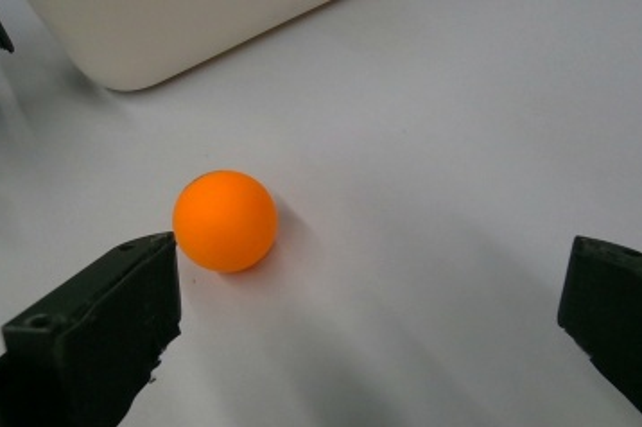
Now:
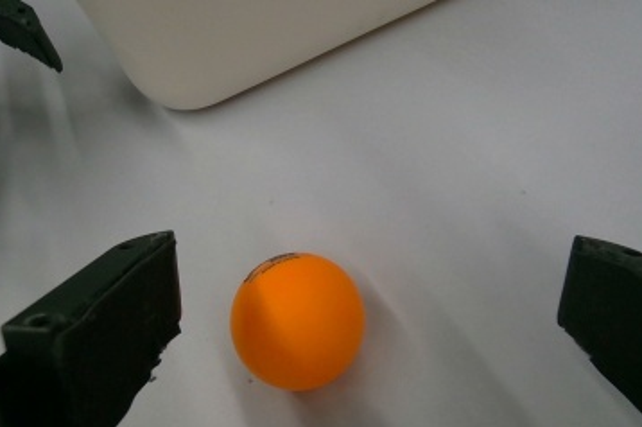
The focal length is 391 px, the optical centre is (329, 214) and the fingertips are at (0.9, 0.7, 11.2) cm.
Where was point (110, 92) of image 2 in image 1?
[55, 79]
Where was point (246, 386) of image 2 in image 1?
[193, 286]
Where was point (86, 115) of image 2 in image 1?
[35, 100]
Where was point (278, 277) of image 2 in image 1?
[207, 187]
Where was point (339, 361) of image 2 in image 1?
[258, 247]
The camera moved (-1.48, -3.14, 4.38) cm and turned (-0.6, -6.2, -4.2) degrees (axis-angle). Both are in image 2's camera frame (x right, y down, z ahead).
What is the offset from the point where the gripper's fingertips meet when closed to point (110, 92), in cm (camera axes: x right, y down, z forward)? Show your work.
In image 1: (55, 79)
Lens distortion: small
Without the rotation = (55, 79) rotated by (0.6, 6.2, 4.2) degrees = (123, 66)
Disparity in y = 66 − 92 = -26 px
Pixels from centre = 66 − 214 = -148 px
Depth = (focal length × move down − pixels from centre × move ahead) / disparity = (391 × (-3.14) − (-148) × 4.38) / (-26) = (-1227.74 − (-648.24)) / (-26) = -579.5 / (-26) = 22.3 cm
Right of the camera ≈ -12.6 cm
Down from the camera ≈ -7.1 cm
Offset = (right, down, depth) − fingertips = (-12.6, -7.1, 22.3) − (0.9, 0.7, 11.2) = (-13.5, -7.8, 11.1) cm
Between the fingers? no
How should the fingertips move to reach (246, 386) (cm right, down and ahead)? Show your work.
In image 1: (193, 286)
Lens distortion: small
Without the rotation = (193, 286) rotated by (0.6, 6.2, 4.2) degrees = (235, 271)
Disparity in y = 271 − 386 = -115 px
Pixels from centre = 271 − 214 = 57 px
Depth = (focal length × move down − pixels from centre × move ahead) / disparity = (391 × (-3.14) − 57 × 4.38) / (-115) = (-1227.74 − 249.66) / (-115) = -1477.4 / (-115) = 12.8 cm
Right of the camera = (x − centre x) × depth / focal length = (246 − 329) × 12.8 / 391 = -2.7 cm
Down from the camera = (y − centre y) × depth / focal length = (386 − 214) × 12.8 / 391 = 5.6 cm
Offset = (right, down, depth) − fingertips = (-2.7, 5.6, 12.8) − (0.9, 0.7, 11.2) = (-3.6, 4.9, 1.6) cm
Between the fingers? no
